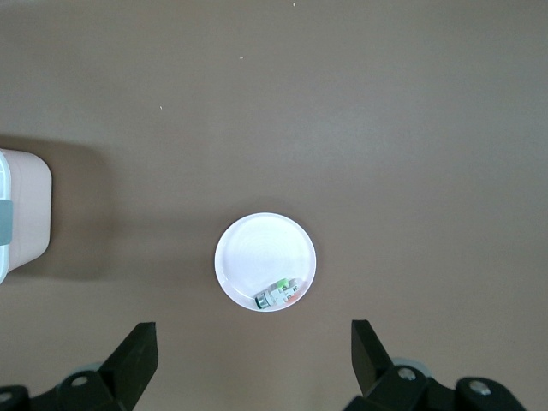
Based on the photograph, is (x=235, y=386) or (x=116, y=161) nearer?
(x=116, y=161)

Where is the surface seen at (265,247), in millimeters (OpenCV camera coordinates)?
(-20, 76, 614)

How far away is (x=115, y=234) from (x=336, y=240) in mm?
412

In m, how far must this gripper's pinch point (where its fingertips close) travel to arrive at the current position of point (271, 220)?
0.442

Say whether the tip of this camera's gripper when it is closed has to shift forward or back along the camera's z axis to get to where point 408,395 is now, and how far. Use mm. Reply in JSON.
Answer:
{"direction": "back", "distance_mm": 69}

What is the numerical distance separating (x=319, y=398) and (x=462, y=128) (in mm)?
579

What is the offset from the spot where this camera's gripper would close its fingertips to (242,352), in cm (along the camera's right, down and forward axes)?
(-5.3, 22.1, 47.4)

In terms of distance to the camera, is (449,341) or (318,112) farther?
(449,341)

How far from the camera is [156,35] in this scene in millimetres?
577

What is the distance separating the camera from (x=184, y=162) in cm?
60.0

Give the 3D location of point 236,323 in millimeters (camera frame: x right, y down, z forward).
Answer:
(-75, 222, 632)

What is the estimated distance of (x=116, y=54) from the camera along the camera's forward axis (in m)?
0.580

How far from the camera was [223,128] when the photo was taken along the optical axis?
0.593 m

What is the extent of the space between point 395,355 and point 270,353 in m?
0.242

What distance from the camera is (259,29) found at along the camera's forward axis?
0.575 m

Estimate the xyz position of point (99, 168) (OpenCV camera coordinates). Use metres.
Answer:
(-0.322, -0.071, 0.601)

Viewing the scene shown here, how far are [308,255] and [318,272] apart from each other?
0.131ft

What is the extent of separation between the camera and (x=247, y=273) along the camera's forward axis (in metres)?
0.619

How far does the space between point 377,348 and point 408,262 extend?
54.3 cm

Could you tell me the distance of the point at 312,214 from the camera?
23.98 inches

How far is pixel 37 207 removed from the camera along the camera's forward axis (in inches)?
21.65

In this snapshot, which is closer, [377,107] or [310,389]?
[377,107]

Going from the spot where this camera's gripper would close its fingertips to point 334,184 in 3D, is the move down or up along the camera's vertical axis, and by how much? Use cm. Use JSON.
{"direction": "up", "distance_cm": 10.0}

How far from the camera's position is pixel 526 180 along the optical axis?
1.970 feet

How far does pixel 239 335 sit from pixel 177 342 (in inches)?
4.73
